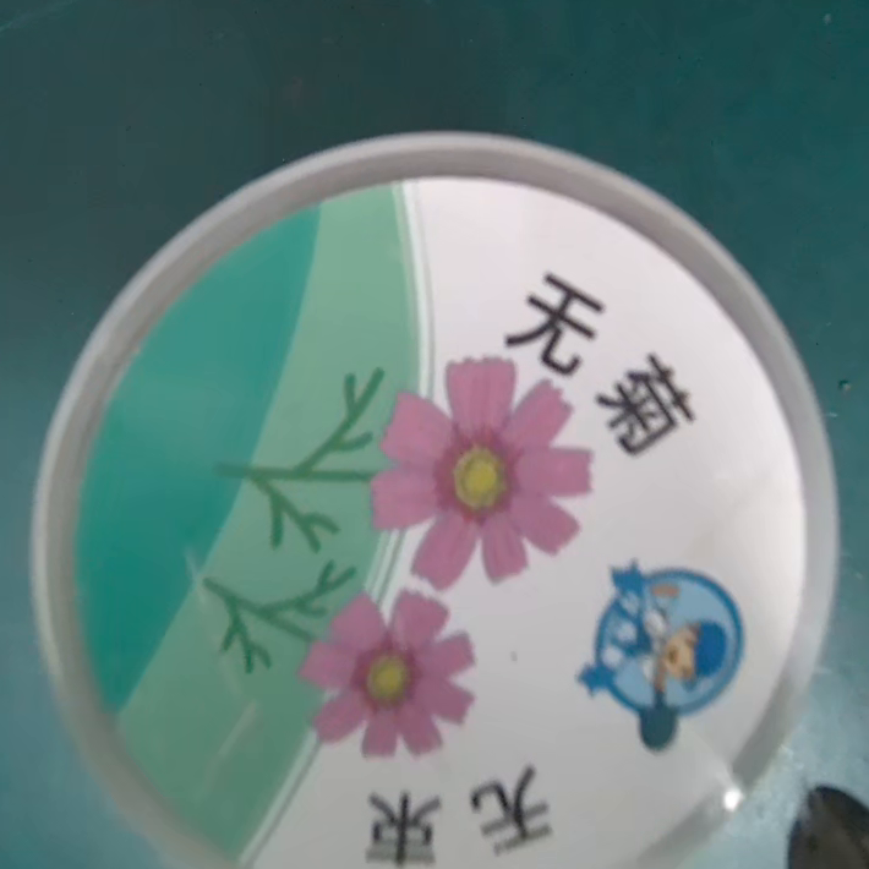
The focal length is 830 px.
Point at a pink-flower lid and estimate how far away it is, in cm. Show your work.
Location: (437, 535)
Edge pixels: (33, 544), (836, 544)
Apparent span = 836 - 33 = 803 px
Real span ≈ 8.1 cm
Depth = focal length × real span / apparent span = 830 × 8.1 / 803 = 8.4 cm
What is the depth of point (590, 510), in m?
0.08
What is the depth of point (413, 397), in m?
0.08
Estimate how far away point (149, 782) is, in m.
0.09
